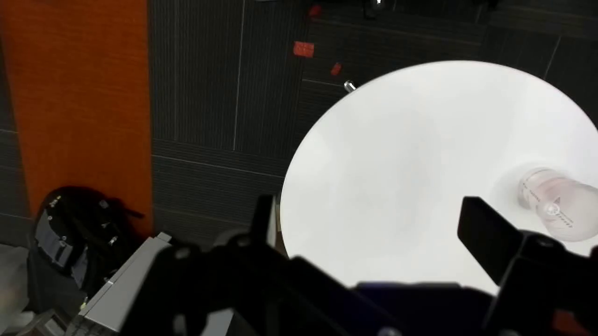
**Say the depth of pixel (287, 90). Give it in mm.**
1287 mm.

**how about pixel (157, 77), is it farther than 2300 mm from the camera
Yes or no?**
No.

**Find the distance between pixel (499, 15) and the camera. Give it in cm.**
112.2 cm.

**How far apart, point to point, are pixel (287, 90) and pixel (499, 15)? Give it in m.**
0.749 m.

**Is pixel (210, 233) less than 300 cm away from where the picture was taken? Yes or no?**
Yes.

